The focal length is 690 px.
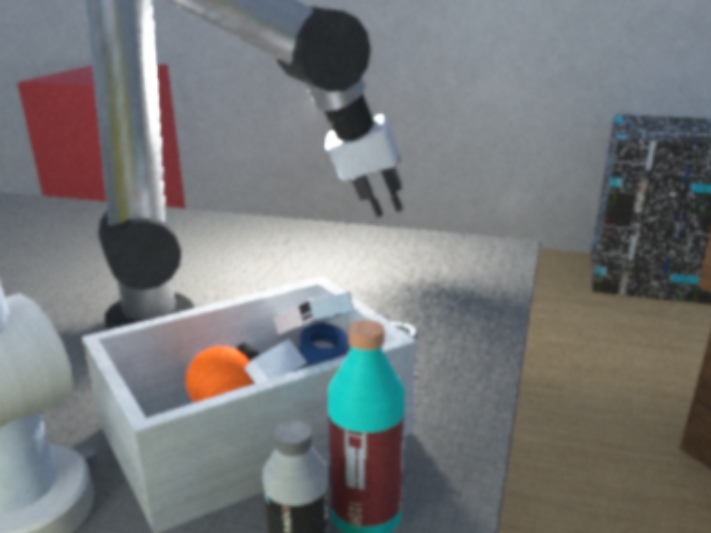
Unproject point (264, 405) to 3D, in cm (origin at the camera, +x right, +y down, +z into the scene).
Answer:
(-8.7, 13.3, 65.2)

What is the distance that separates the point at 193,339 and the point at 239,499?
20.7 cm

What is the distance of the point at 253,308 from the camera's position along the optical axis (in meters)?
0.832

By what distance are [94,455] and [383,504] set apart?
1.066 feet

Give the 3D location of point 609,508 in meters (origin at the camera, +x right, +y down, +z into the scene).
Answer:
(0.596, 0.567, 1.597)

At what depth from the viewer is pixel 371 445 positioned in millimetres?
585

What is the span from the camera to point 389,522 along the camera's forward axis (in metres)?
0.629

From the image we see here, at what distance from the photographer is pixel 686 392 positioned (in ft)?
6.718

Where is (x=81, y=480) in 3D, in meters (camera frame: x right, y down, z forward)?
(-0.265, 0.207, 0.652)

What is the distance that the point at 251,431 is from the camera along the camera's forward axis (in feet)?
2.146

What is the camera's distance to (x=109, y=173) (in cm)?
89.4

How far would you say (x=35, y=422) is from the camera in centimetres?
61.7

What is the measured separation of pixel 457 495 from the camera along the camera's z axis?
0.682 metres

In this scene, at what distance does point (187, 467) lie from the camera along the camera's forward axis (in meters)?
0.628
